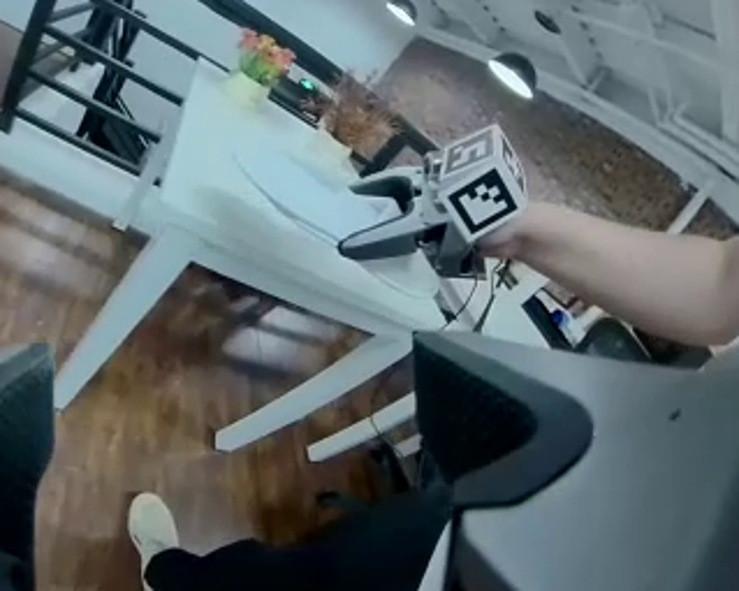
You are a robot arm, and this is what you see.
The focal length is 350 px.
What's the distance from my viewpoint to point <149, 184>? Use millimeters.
1122 mm
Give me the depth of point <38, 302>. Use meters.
0.787 m
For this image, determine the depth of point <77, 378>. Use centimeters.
66.7 cm
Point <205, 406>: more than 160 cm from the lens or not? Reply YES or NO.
NO
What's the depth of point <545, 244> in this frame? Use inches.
15.2 in
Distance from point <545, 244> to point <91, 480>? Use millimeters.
1056 mm
